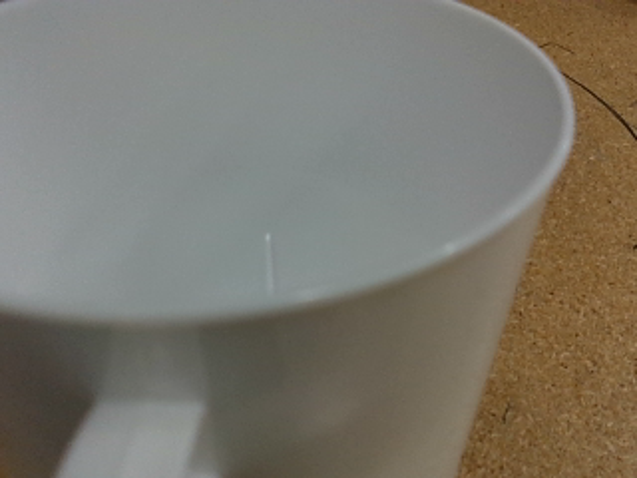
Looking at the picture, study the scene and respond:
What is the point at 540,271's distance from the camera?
25.0cm

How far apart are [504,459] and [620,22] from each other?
325mm

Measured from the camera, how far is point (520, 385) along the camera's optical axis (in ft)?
0.699

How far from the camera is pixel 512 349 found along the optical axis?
0.731 ft

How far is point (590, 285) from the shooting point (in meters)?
0.244

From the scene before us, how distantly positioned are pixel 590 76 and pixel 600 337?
0.623 feet

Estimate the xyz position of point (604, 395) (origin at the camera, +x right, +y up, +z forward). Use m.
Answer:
(0.094, -0.054, 0.210)

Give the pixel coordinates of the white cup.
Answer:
(279, 220)

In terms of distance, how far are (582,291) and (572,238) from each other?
30mm

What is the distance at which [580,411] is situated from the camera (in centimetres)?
20.6

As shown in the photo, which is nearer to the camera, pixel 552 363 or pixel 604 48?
pixel 552 363

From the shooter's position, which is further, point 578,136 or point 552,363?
point 578,136

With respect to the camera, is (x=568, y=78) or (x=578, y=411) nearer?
(x=578, y=411)

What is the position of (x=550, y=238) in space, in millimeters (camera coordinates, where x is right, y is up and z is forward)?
(95, 0, 263)

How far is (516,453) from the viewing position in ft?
0.643

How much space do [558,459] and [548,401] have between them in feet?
0.066

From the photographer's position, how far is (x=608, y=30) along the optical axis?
1.292ft

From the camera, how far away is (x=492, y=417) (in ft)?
0.672
